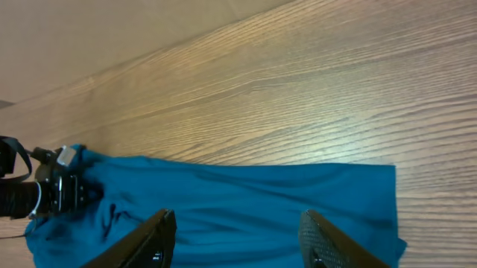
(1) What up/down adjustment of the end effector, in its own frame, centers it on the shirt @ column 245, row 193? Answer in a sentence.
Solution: You'd move 0.181 m down.
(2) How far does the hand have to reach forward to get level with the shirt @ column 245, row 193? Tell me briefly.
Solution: The shirt @ column 245, row 193: 0.243 m.
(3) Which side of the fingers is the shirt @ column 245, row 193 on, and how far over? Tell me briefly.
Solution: Probably 0.013 m right.
